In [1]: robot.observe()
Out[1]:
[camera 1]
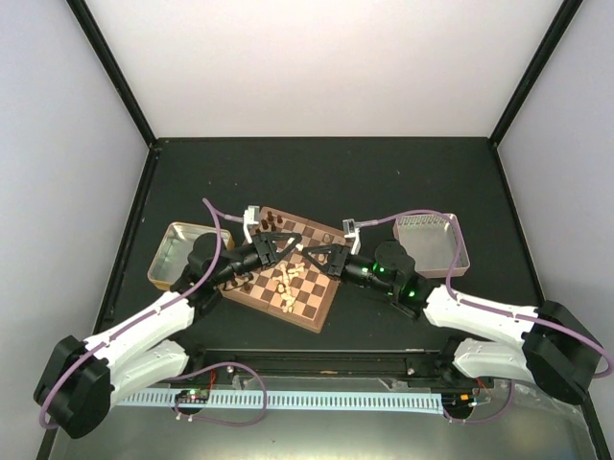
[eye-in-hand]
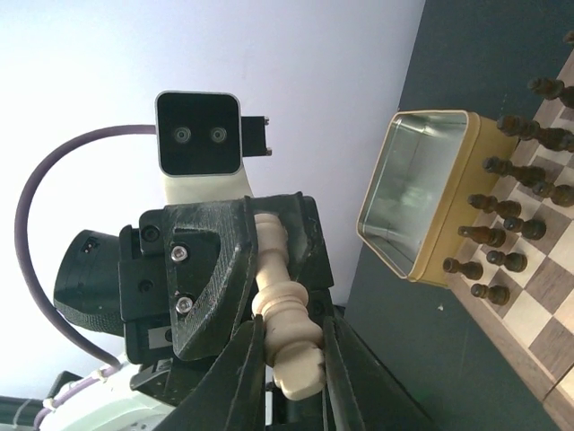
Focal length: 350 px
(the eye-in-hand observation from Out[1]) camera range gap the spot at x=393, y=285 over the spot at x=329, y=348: 0.431 m.
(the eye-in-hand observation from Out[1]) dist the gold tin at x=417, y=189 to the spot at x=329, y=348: 0.469 m.
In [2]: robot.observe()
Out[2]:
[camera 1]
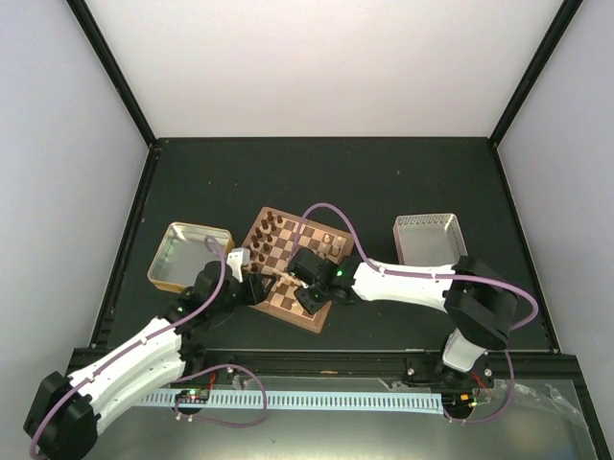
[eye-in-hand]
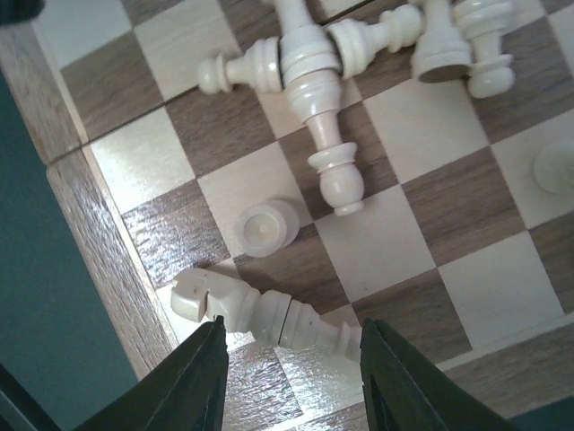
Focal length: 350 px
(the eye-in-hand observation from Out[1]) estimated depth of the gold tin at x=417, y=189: 0.500 m.
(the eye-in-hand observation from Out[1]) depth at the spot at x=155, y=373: 0.275 m.
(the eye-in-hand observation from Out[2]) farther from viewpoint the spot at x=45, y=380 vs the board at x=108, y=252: The spot at x=45, y=380.
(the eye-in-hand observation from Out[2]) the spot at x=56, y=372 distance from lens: 0.156 m.
